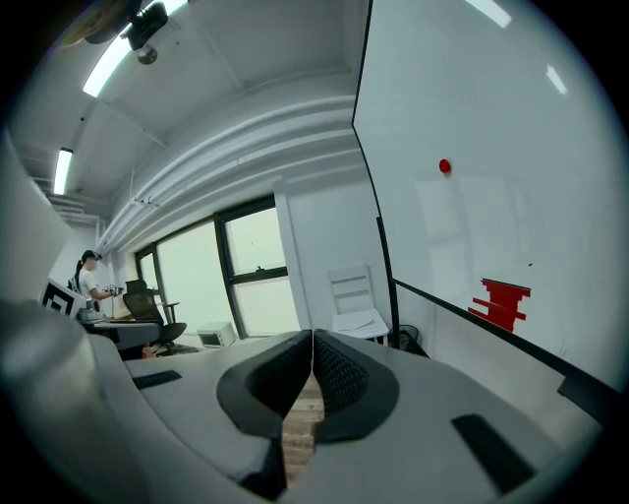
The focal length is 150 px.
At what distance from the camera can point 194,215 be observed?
1.586 meters

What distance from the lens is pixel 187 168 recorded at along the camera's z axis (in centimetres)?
102.6

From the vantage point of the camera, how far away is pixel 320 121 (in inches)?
36.83

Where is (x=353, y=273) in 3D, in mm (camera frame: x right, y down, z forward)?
(352, 164, 1306)

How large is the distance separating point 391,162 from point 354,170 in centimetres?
93.4

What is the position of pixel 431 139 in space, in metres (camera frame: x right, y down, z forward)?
(0.281, -0.276, 0.246)

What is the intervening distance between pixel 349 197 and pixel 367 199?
163mm

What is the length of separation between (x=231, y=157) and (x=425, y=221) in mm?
1521

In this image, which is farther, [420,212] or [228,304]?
[228,304]

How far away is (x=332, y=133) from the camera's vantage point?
109.6 cm

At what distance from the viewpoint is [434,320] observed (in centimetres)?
80.0

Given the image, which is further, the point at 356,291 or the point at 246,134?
the point at 356,291

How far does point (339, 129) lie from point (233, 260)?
1.854m

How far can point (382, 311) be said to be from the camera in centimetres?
128.3

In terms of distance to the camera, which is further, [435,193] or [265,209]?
[265,209]

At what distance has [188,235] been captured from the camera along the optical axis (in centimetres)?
185.6

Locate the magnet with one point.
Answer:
[444,166]

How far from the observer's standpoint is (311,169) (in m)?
1.332
